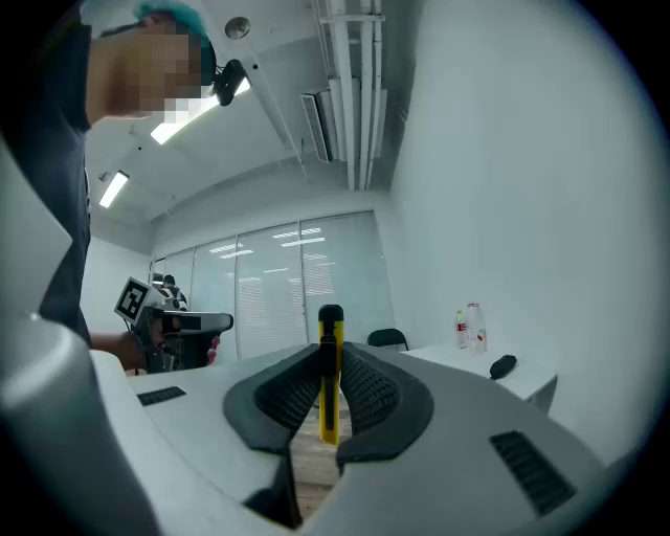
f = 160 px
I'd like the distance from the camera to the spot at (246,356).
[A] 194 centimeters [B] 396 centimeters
A
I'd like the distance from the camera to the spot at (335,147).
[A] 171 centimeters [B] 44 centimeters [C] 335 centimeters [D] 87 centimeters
A
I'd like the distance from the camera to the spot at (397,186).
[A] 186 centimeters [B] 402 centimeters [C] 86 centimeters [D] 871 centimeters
A
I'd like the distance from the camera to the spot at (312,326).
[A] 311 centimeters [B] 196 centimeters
B
